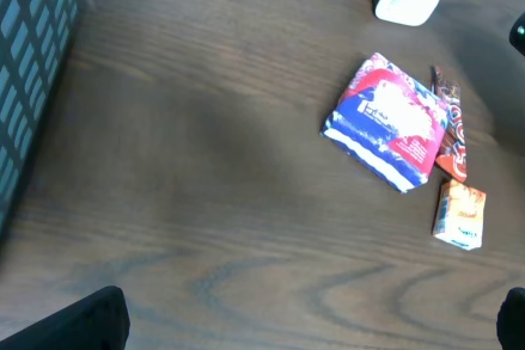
### In this image, is the purple-and-red packet at (388,118) narrower than 30 cm? Return a boolean.
True

### Estimate how far from the lens the purple-and-red packet at (388,118) is. Measure in centimetres. Number only.
46.4

